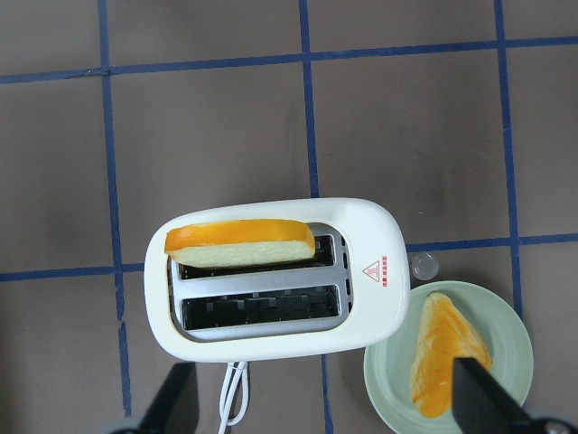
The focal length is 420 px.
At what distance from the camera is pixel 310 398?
51.0 centimetres

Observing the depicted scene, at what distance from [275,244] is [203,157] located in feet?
0.88

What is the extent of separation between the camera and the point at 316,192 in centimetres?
50.9

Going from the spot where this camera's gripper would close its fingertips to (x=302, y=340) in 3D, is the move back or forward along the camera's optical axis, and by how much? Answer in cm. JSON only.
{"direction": "forward", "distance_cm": 18.0}

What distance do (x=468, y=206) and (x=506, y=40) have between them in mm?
206

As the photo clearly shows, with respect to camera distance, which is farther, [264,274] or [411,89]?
[411,89]

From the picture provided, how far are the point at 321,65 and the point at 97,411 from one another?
50.5 cm

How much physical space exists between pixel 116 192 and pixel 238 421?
0.32 metres

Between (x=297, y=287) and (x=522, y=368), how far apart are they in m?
0.32

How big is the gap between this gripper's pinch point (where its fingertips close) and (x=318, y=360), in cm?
36.9

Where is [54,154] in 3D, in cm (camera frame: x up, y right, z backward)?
(7.6, -28.7, -51.0)

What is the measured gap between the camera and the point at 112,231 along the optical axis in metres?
0.51

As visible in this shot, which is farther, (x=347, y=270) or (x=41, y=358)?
(x=41, y=358)

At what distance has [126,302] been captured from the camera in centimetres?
51.3

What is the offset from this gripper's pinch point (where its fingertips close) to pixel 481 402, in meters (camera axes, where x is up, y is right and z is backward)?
(0.003, 0.045, 0.037)

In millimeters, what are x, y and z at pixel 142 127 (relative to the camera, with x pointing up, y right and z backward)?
(109, -180, -508)

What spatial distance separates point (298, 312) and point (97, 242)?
28.2 cm

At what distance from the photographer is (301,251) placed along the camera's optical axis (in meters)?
0.32

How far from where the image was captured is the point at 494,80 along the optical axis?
0.51 metres

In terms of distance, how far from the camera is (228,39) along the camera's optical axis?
50.7 cm

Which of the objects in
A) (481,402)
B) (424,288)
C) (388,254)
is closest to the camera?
(481,402)

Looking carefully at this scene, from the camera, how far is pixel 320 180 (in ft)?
1.67

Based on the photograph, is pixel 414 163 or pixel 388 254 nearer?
pixel 388 254

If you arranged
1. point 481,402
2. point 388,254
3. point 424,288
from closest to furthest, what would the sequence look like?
point 481,402 < point 388,254 < point 424,288

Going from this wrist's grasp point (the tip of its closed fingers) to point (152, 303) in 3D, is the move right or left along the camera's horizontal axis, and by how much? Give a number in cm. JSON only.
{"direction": "left", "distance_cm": 12.6}

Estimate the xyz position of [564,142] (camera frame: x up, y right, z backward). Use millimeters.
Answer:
(90, 332, -506)

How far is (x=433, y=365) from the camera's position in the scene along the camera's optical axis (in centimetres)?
46.4
